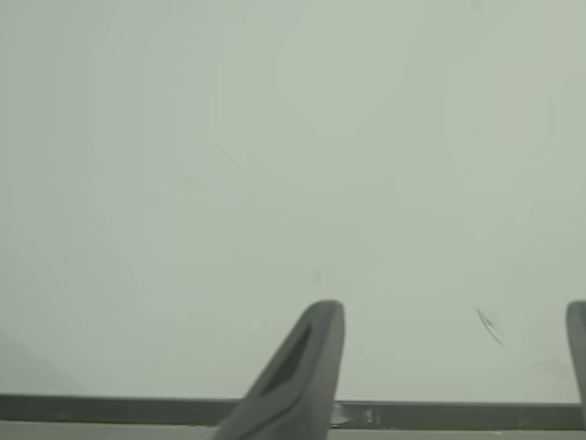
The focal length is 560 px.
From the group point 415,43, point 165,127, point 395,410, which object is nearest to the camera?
point 415,43

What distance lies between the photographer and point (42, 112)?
26.18 inches

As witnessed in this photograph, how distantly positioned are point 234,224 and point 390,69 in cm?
24.8

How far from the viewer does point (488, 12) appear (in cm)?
49.5

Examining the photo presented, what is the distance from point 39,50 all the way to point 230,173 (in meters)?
0.206

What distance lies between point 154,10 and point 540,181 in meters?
0.402

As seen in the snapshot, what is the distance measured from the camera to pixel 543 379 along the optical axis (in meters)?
0.672

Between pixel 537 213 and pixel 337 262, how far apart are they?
23.5 centimetres

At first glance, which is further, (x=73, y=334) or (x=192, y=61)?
(x=73, y=334)

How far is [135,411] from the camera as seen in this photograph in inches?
33.58

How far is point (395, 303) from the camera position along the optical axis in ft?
2.199

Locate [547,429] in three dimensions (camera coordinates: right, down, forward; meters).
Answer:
(0.346, 0.293, 0.701)

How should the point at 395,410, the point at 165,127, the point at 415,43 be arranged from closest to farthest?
the point at 415,43 < the point at 165,127 < the point at 395,410

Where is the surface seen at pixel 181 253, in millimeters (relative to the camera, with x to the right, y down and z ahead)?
(-122, 41, 709)

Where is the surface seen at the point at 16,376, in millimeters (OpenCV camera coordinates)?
(-368, 216, 872)

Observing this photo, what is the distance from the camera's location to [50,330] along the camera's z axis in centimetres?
81.4

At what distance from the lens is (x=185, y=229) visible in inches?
27.15

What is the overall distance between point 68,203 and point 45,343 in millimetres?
228

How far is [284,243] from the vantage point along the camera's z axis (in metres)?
0.666

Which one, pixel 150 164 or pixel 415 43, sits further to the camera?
pixel 150 164

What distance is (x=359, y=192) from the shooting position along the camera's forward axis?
2.011ft

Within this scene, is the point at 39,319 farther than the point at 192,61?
Yes

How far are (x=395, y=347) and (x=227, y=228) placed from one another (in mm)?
248
